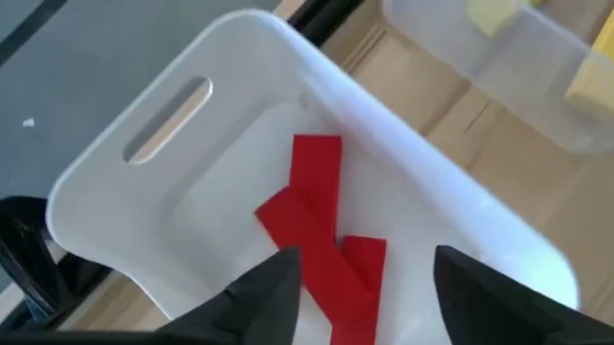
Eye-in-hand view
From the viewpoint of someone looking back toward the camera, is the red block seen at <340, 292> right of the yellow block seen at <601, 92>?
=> yes
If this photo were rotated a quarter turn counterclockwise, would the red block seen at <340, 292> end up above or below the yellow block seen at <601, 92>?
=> below
